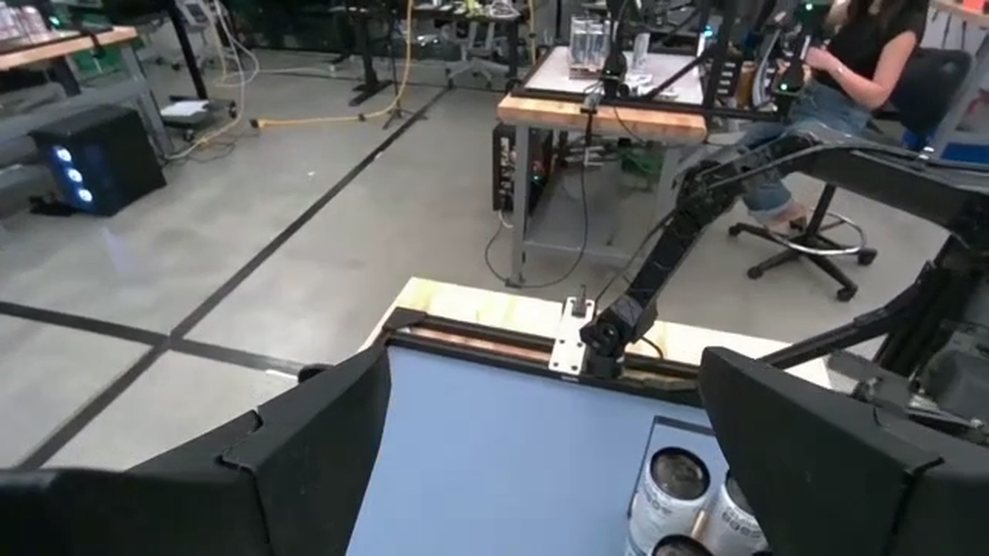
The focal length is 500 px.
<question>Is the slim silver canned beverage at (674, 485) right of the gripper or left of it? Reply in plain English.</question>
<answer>Right, I think.</answer>
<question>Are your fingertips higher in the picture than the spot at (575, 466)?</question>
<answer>Yes.</answer>
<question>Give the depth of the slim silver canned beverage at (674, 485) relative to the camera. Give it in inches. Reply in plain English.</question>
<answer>Close to 17.5 inches.</answer>
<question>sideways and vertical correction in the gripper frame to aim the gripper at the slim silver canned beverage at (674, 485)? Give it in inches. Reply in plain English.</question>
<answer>Move 5.7 inches right and 10.5 inches down.</answer>
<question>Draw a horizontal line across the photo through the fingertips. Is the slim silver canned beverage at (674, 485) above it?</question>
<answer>No.</answer>
